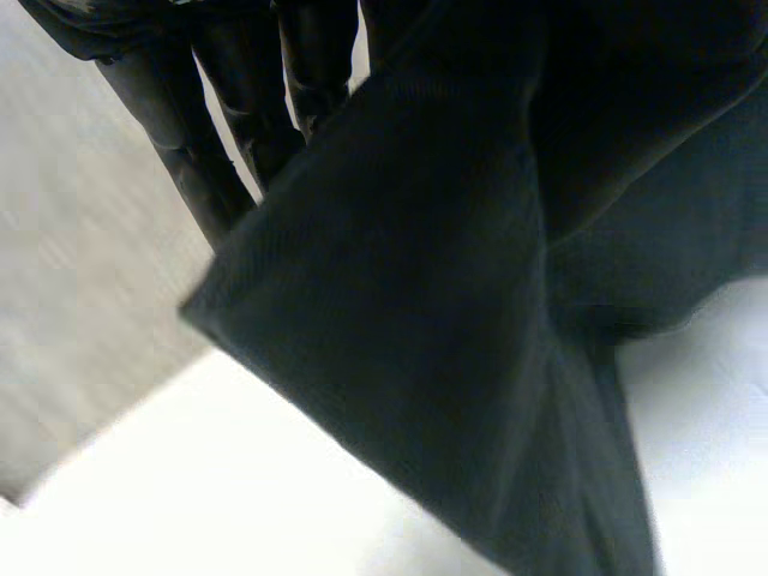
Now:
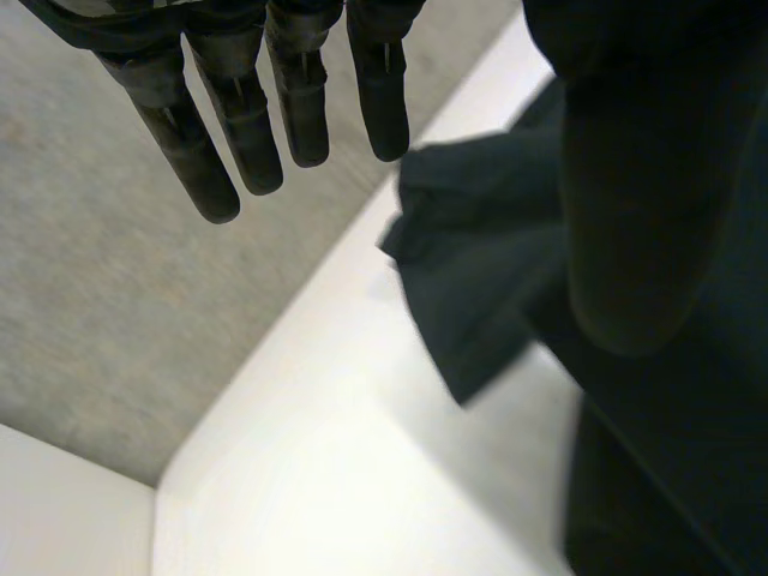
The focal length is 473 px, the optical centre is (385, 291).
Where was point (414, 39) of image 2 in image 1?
hidden
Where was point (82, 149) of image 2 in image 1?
[53, 117]
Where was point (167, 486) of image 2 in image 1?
[30, 505]
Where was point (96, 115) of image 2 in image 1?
[81, 88]
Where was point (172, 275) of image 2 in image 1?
[112, 273]
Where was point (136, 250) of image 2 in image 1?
[80, 237]
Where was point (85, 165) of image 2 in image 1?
[52, 134]
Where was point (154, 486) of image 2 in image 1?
[13, 501]
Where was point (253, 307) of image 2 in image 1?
[190, 328]
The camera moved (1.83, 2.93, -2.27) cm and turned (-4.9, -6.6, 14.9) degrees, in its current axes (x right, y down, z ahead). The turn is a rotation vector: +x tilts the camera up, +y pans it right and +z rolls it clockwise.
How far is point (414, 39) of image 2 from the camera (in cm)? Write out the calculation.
Same point in image 1: hidden, so can't triangulate
Estimated depth ~ 73.0 cm
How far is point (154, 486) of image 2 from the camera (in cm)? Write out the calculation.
Same point in image 1: (13, 501)
Lens distortion: small
With the camera's turn undone = (13, 501) rotated by (4.9, 6.6, -14.9) degrees = (158, 513)
Disparity in y = 513 - 486 = 27 px
Pixels from centre = 513 - 291 = 222 px
Depth = (focal length * move down - pixels from centre * move ahead) / disparity = (473 * 2.93 - 222 * (-2.27)) / 27 = (1385.89 - (-503.94)) / 27 = 1889.83 / 27 = 70.0 cm
